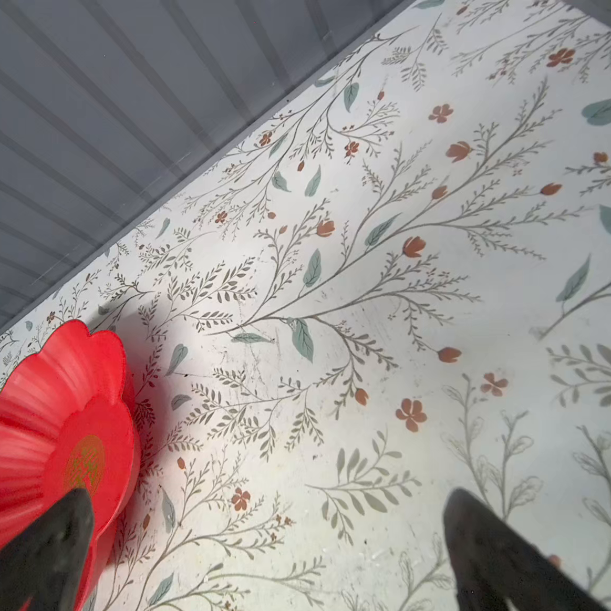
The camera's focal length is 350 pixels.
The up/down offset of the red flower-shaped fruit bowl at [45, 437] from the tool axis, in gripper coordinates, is 20 centimetres down.
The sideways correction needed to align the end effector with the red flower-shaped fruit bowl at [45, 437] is 24 centimetres left.
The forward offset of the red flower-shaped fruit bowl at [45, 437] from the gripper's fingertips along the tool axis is 22 centimetres.
